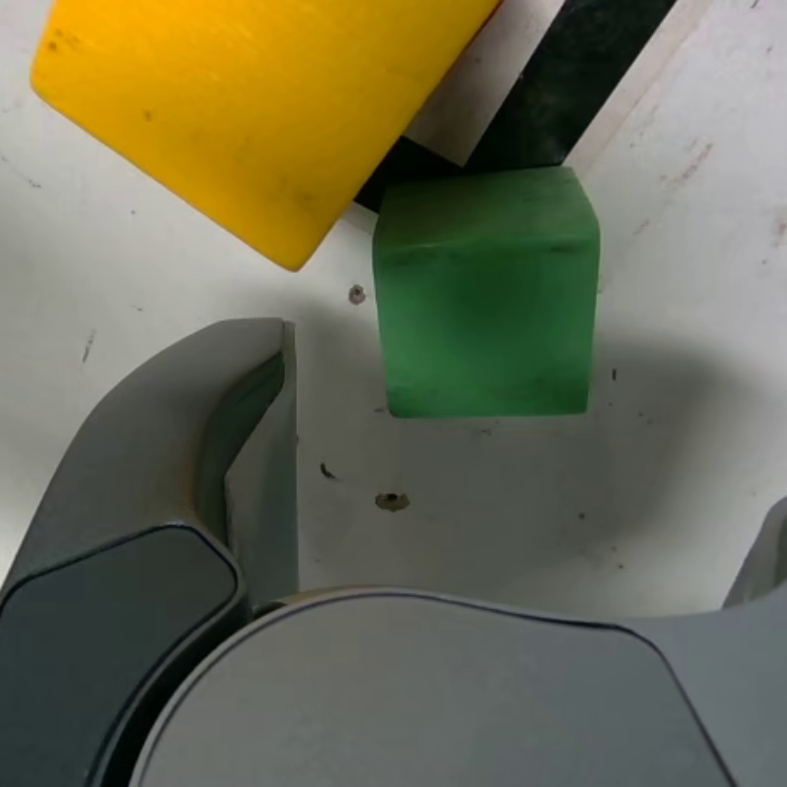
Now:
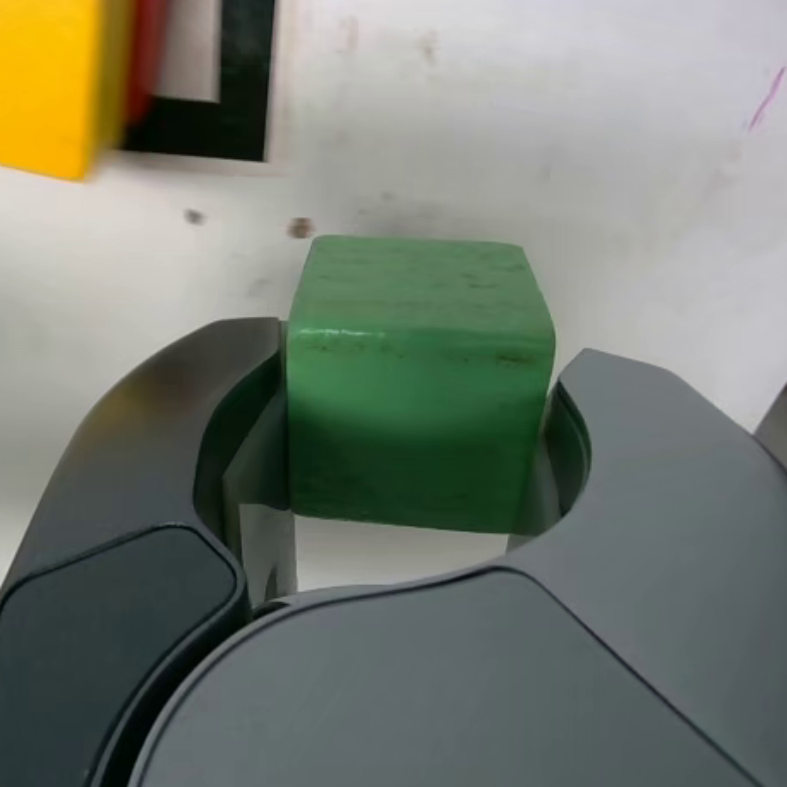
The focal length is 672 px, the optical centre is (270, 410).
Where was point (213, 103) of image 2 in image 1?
[460, 168]
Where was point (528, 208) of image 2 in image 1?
[781, 459]
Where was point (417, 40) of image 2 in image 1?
[772, 207]
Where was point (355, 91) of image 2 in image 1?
[655, 234]
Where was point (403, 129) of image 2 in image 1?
[687, 306]
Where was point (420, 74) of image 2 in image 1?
[754, 250]
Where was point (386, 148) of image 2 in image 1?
[651, 318]
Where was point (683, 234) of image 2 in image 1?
out of view
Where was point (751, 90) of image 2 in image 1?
out of view
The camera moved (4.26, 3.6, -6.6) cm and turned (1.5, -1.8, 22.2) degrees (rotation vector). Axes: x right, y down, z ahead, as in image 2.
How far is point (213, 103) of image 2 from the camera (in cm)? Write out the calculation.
In image 1: (460, 168)
Lens distortion: small
Without the rotation = (460, 168) rotated by (-1.5, 1.8, -22.2) degrees = (378, 128)
Disparity in x = 378 - 213 = 165 px
Pixels from centre = 378 - 270 = 108 px
Depth = (focal length * move right - pixels from centre * move ahead) / disparity = (672 * 4.26 - 108 * (-6.6)) / 165 = (2862.72 - (-712.8)) / 165 = 3575.52 / 165 = 21.7 cm
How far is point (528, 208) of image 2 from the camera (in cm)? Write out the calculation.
In image 1: (781, 459)
Lens distortion: small
Without the rotation = (781, 459) rotated by (-1.5, 1.8, -22.2) degrees = (797, 272)
Disparity in x = 797 - 528 = 269 px
Pixels from centre = 797 - 270 = 527 px
Depth = (focal length * move right - pixels from centre * move ahead) / disparity = (672 * 4.26 - 527 * (-6.6)) / 269 = (2862.72 - (-3478.2)) / 269 = 6340.92 / 269 = 23.6 cm
